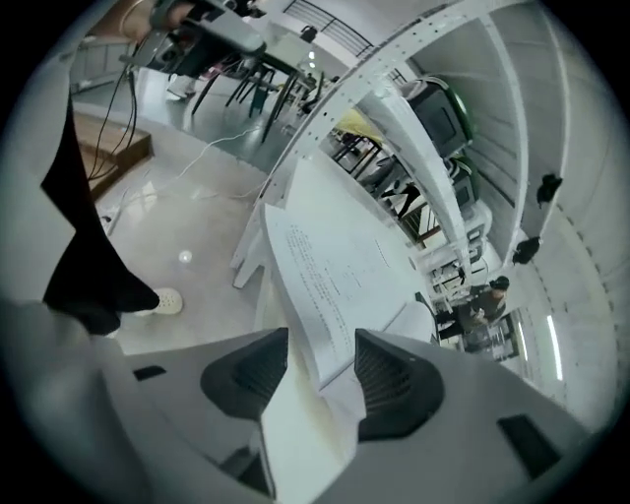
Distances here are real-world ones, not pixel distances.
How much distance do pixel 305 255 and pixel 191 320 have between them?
29.89 inches

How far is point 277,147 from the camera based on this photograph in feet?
4.281

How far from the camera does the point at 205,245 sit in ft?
2.420

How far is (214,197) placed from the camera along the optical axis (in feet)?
2.881

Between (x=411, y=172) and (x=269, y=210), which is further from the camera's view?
(x=411, y=172)

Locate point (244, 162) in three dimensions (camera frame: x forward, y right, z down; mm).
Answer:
(874, -503, -634)

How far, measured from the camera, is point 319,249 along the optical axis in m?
0.193

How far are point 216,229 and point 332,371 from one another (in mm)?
985

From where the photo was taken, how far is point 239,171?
881 mm

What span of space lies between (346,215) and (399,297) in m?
0.211

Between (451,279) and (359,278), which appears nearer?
(359,278)

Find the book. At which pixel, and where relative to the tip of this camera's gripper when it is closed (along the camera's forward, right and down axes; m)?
[334,266], offset (0.088, 0.029, -0.038)

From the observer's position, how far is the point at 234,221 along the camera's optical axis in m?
0.921

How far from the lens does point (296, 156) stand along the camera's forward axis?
0.353 meters

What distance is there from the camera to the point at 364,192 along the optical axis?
1011 mm

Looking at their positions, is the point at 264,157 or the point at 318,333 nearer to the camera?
the point at 318,333

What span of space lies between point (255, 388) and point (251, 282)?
848mm

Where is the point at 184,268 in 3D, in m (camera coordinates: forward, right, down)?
(0.621, -0.690, 0.071)
